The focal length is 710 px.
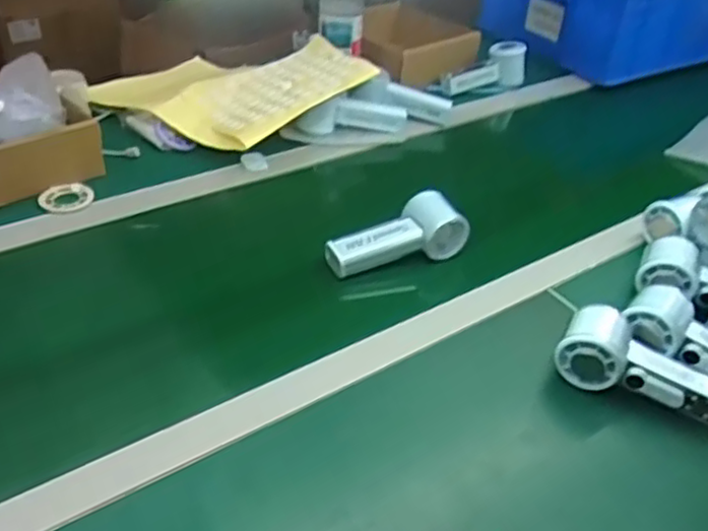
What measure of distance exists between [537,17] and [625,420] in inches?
37.12

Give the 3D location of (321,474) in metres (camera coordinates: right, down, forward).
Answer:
(-0.024, 0.157, 0.533)

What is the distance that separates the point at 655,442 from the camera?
2.090 ft

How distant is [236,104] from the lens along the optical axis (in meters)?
0.97

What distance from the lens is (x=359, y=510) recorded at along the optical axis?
1.717ft

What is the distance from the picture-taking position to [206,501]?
49.8cm

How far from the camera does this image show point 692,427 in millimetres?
619

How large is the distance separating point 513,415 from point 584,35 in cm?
89.4

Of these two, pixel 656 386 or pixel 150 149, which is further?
pixel 150 149

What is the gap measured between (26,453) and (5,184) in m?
0.38

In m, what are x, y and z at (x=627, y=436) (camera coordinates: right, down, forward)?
(0.247, 0.154, 0.643)

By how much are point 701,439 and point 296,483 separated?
360 mm

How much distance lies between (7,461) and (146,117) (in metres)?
0.54

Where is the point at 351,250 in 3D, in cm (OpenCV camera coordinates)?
(-0.2, -1.6, 74.5)

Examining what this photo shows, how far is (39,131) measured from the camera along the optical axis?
784mm

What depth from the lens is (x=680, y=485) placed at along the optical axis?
64.1 centimetres

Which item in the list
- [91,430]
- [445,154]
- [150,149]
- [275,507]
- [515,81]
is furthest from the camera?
[515,81]

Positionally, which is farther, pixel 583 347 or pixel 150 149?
pixel 150 149

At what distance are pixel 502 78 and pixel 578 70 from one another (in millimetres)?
178

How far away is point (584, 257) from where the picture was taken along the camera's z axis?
2.978 feet

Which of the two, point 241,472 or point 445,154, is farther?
point 445,154

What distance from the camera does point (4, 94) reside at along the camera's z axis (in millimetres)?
764

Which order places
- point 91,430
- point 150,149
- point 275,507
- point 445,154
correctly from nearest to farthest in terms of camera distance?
point 275,507 → point 91,430 → point 150,149 → point 445,154
